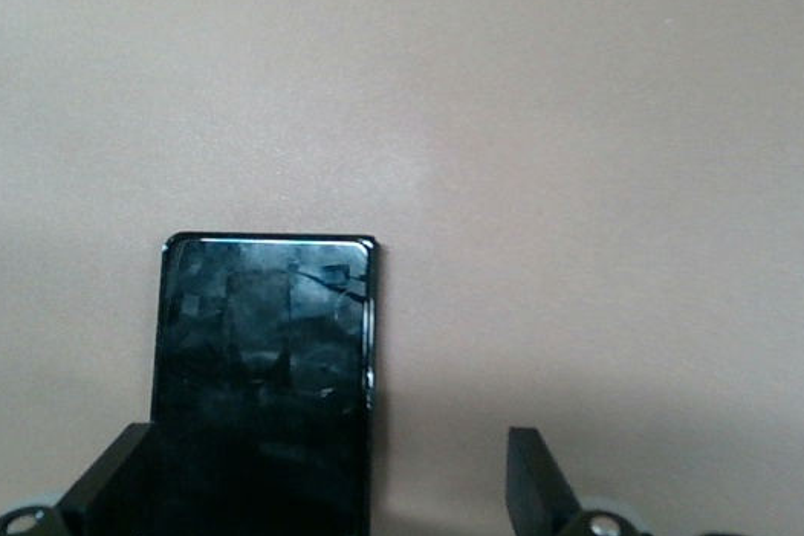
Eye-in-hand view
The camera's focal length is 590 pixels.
[INFO] vertical fingertip jog to the small black phone in wrist frame: up by 1.3 cm
[INFO] the small black phone L/R of the jaws: left
[INFO] the small black phone along-axis offset from the fingertips: 2.6 cm
